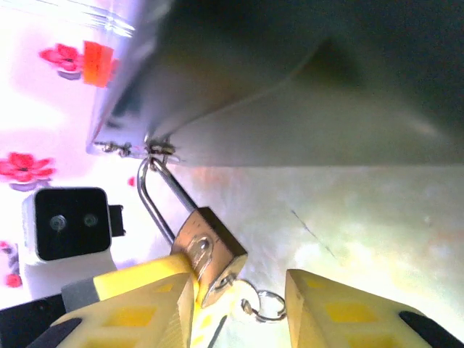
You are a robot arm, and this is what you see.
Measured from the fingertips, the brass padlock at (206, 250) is 0.017 meters away.
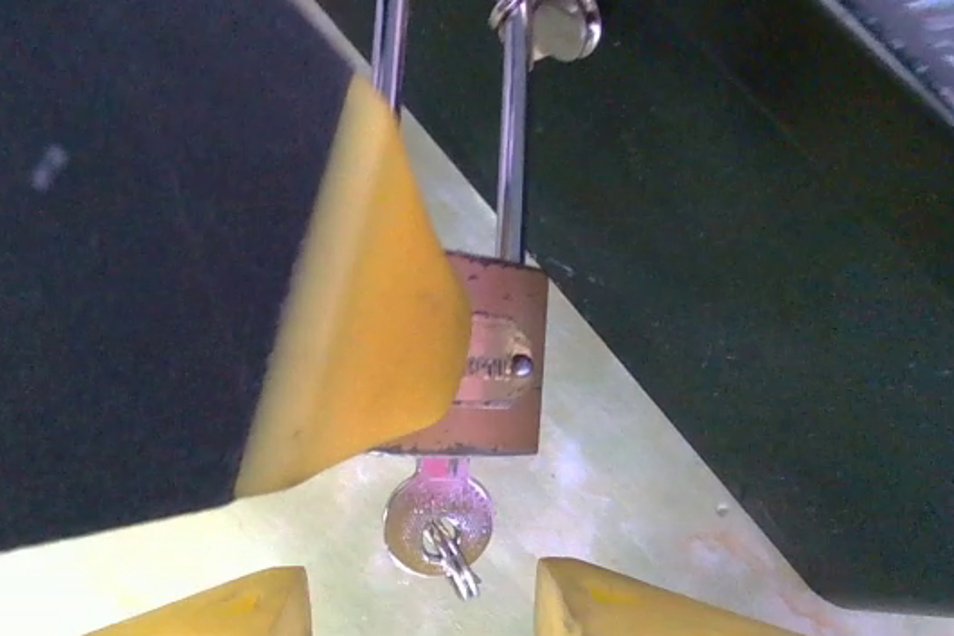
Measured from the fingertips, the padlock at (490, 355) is 0.033 meters away.
